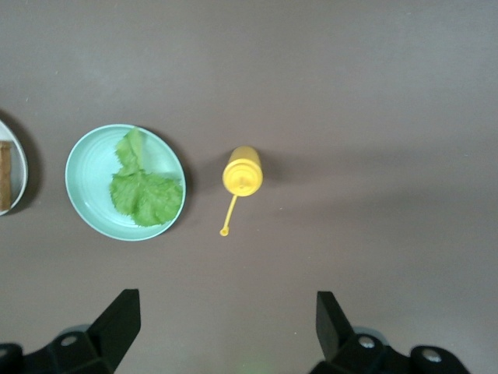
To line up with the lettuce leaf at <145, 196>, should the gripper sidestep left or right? left
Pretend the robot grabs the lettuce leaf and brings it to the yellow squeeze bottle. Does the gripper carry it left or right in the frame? right
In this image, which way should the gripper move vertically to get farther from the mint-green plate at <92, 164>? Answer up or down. down
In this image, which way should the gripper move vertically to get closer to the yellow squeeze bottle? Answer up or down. up
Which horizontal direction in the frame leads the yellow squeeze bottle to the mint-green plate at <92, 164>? left
